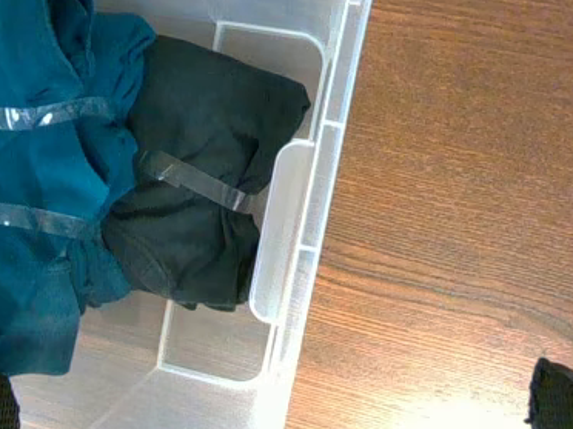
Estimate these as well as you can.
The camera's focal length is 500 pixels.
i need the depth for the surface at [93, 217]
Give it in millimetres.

280

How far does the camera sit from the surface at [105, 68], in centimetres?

27.7

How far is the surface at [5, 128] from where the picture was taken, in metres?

0.259

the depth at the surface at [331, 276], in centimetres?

34.0

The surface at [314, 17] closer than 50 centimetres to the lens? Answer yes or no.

Yes.

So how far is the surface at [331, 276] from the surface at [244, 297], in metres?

0.069

